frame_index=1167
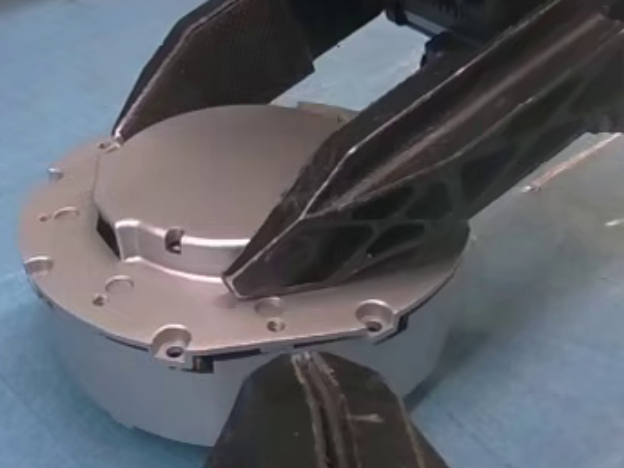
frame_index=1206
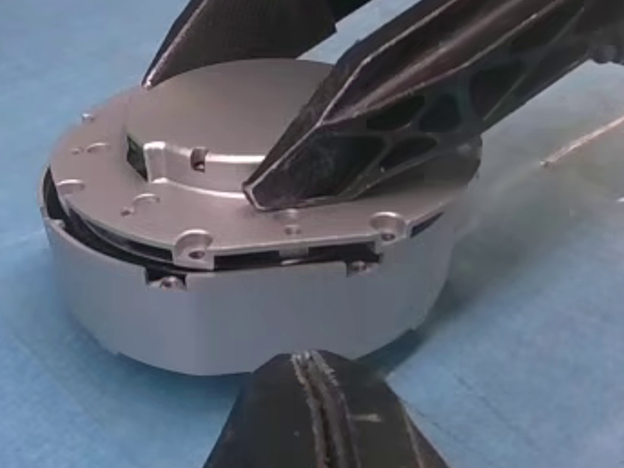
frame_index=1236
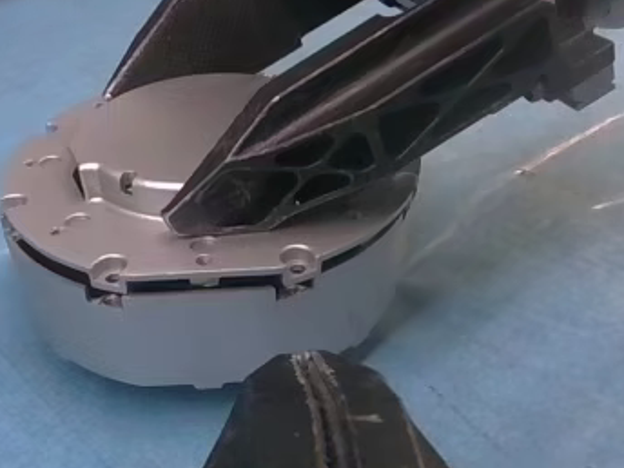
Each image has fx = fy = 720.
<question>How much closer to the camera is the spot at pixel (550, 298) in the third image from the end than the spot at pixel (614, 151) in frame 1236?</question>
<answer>0.060 m</answer>
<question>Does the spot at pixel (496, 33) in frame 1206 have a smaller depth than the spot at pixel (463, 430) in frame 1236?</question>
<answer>Yes</answer>
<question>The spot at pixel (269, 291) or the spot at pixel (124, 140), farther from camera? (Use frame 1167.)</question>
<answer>The spot at pixel (124, 140)</answer>
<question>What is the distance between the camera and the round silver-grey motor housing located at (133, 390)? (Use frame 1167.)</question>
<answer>0.122 m</answer>
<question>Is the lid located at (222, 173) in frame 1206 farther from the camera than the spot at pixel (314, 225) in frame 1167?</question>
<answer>Yes</answer>
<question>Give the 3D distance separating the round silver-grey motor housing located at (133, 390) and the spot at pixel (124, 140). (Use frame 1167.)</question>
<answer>0.061 m</answer>
